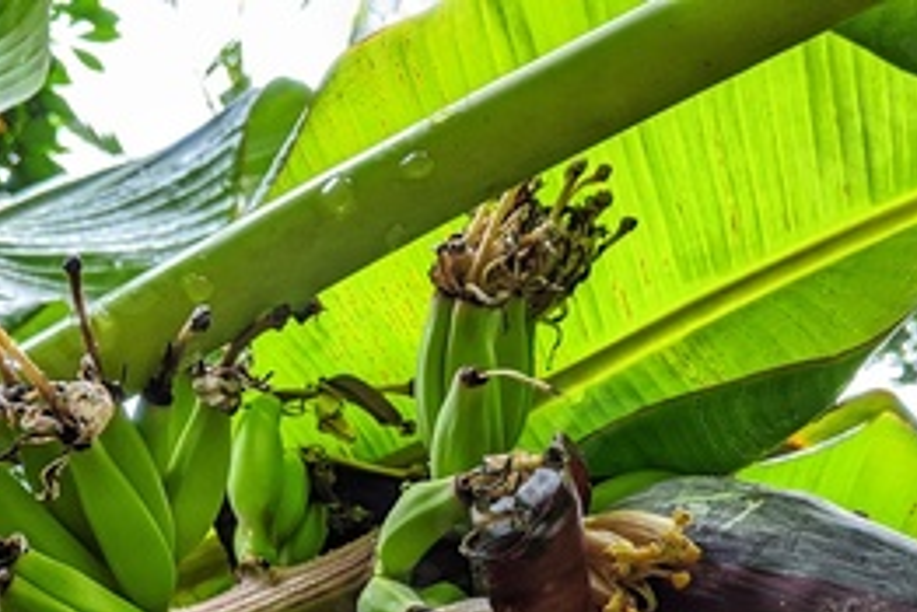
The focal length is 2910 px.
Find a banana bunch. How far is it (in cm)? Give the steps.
Position in the image: (502, 312)
Edge pixels: (432, 473), (575, 162)
Span in pixels = sqrt((575 - 432)**2 + (473 - 162)**2) = 342 px
Actual span ~ 12.2 cm
Depth = focal length * actual span / span in pixels = 2910 * 12.2 / 342 = 103.8 cm
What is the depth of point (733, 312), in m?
1.231
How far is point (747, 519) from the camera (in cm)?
97.3
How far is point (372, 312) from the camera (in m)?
1.220
